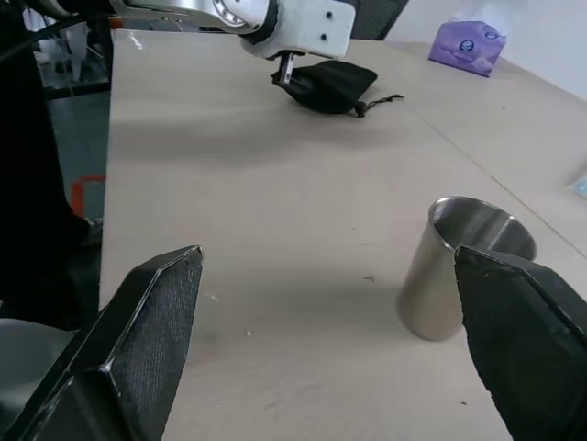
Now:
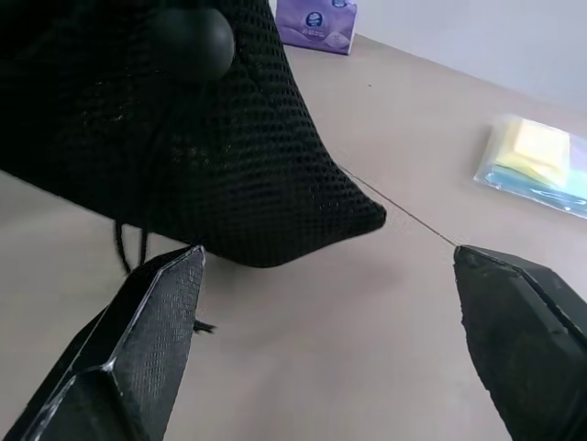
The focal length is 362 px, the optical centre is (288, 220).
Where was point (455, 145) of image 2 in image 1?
[563, 163]
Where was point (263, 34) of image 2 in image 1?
moved
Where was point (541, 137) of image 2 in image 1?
out of view
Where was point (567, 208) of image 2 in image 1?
out of view
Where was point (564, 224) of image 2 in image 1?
out of view
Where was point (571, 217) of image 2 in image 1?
out of view
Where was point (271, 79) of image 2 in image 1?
moved
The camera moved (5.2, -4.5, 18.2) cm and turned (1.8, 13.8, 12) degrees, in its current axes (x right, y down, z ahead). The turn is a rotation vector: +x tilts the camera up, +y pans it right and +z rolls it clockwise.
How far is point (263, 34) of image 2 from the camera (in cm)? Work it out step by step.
Same point in image 1: it moved, so can't triangulate
Depth by eye ~ 10.4 cm
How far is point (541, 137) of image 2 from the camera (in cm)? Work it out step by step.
Same point in image 1: out of view, so can't triangulate
Depth by eye ~ 34.8 cm
